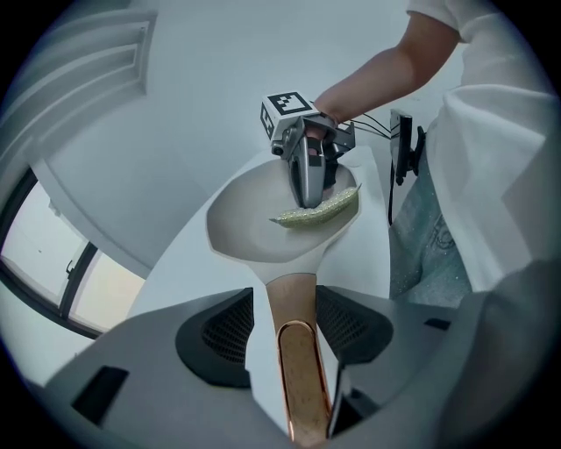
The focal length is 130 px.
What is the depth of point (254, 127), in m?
0.64
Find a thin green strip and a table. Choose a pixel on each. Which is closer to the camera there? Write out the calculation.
Thin green strip: at (317, 210), depth ≈ 15.8 cm
Table: at (368, 264), depth ≈ 20.1 cm
Compare the depths: 15.8 < 20.1
Closer: thin green strip
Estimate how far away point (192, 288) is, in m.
0.27
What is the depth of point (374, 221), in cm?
24.4
